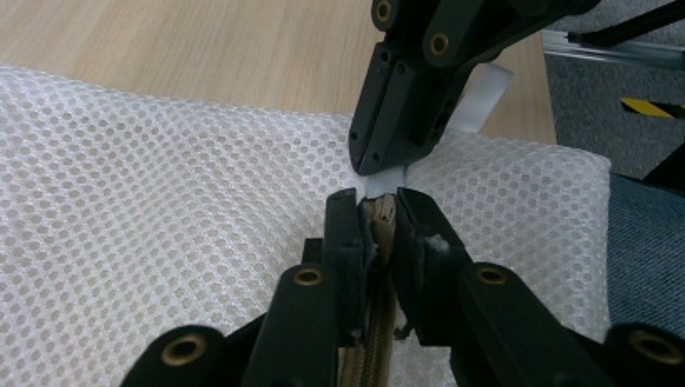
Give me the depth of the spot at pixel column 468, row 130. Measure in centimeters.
12.5 cm, roughly.
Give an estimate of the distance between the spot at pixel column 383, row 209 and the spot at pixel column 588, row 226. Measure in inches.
Roughly 2.5 in in a straight line.
